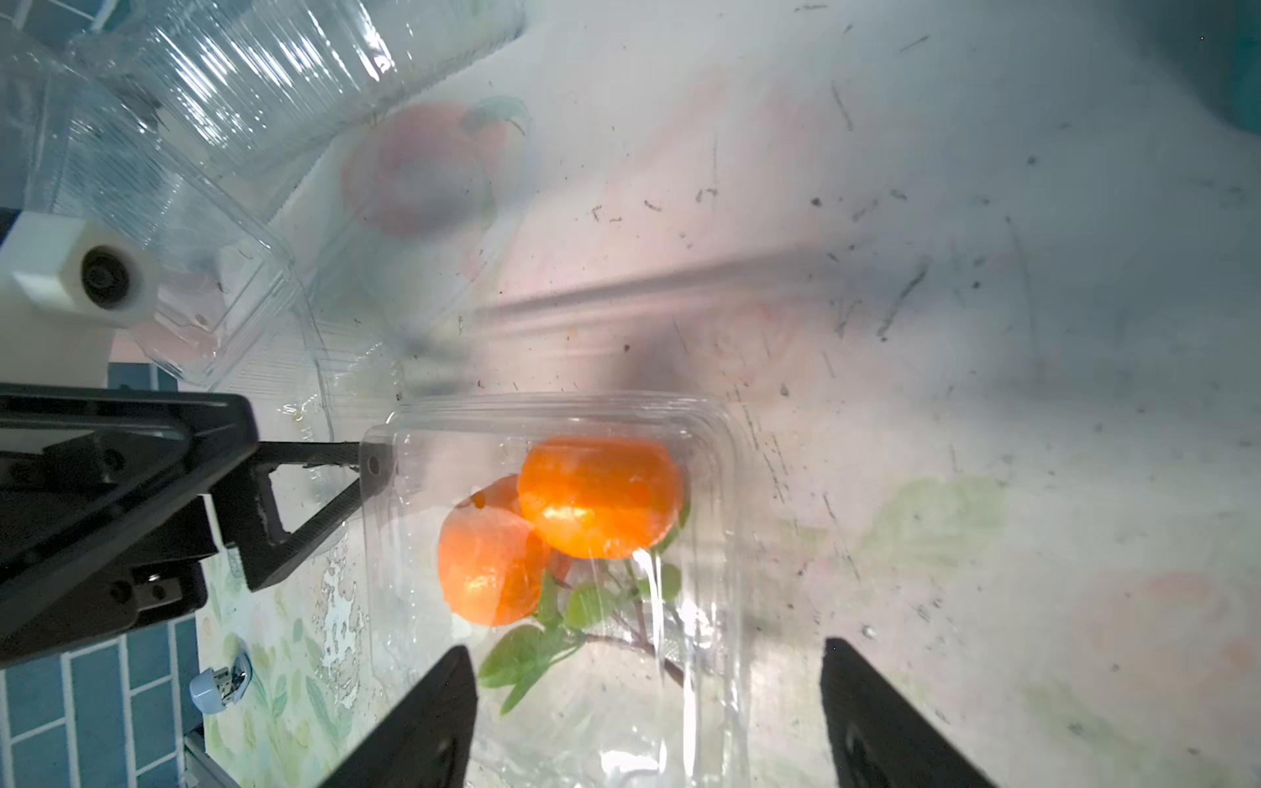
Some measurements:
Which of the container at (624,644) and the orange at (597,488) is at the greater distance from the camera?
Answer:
The container.
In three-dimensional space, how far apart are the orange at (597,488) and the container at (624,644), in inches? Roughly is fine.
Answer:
4 in.
